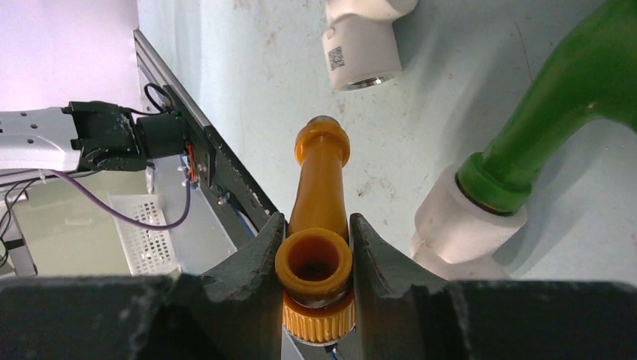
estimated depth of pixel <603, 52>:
89 millimeters.
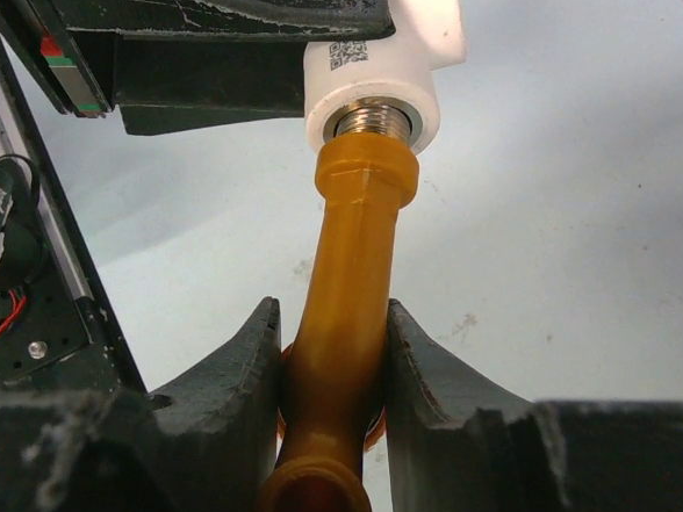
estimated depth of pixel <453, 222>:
468 millimeters.
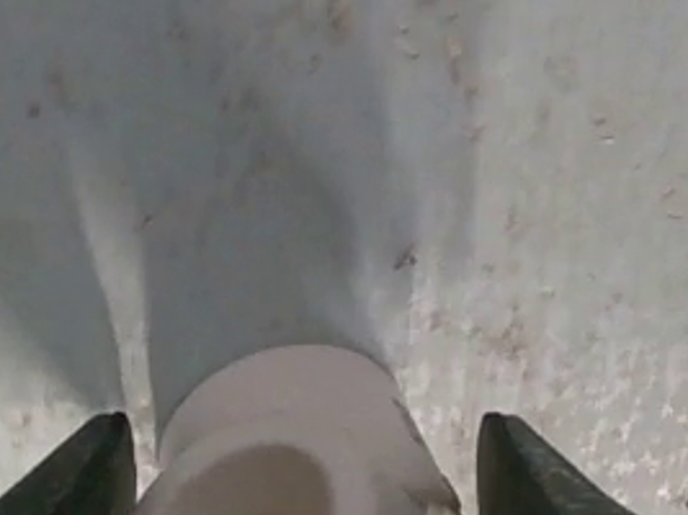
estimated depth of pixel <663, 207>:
161 millimeters.
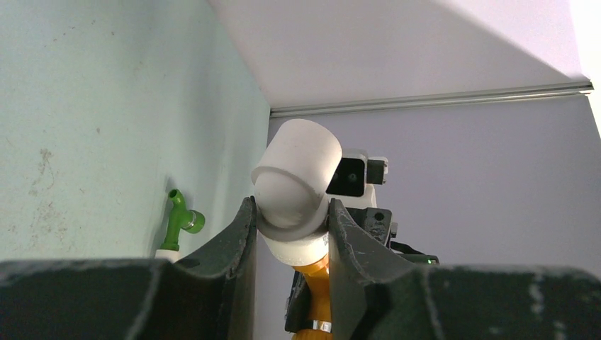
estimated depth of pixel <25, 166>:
295 millimeters.
